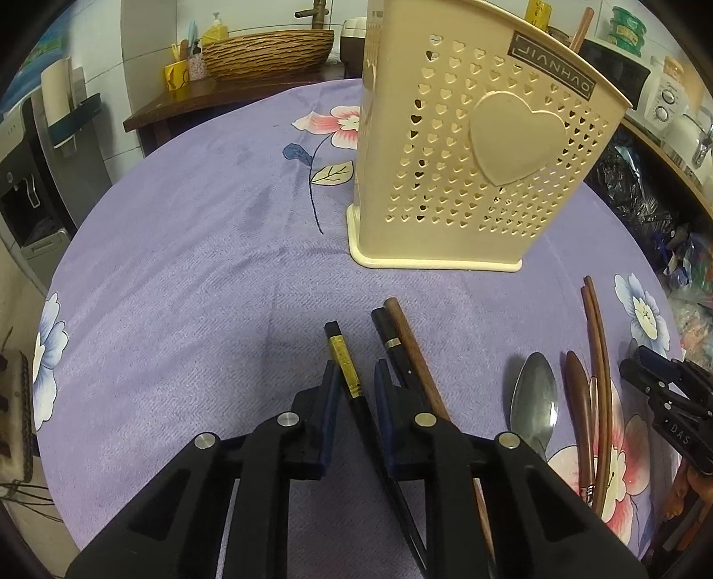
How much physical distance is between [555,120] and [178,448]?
0.23 meters

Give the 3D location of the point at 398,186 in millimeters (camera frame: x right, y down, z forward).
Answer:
(20, -54, 122)

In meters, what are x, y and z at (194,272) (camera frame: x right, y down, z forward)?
(-0.101, -0.016, 0.148)

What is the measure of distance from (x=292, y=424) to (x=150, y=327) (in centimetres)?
11.5

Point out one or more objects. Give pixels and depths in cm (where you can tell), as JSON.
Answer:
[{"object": "purple floral tablecloth", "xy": [187, 276], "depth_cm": 14.6}, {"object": "wicker basket", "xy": [267, 53]}, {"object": "silver ring", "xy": [394, 342]}, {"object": "brown stick", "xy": [582, 29]}, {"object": "beige perforated utensil holder", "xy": [468, 147], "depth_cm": 10.1}, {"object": "gold band", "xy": [342, 351]}]

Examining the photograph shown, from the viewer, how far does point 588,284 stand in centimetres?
18.5

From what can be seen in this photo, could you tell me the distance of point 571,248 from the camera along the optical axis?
0.703 ft

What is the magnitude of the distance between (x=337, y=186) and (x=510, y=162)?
0.14 metres

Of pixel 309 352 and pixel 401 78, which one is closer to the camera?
pixel 401 78

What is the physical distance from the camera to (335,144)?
255 mm

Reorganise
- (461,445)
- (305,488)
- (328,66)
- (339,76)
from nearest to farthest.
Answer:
(461,445), (305,488), (339,76), (328,66)

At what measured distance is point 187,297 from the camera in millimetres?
139

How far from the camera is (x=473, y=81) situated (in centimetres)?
7.3

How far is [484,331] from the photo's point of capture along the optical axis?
0.494ft

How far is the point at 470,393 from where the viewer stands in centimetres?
12.8

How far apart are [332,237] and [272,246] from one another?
0.04 m

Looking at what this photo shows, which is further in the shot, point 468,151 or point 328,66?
point 328,66

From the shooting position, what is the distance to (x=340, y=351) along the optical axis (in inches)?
5.19
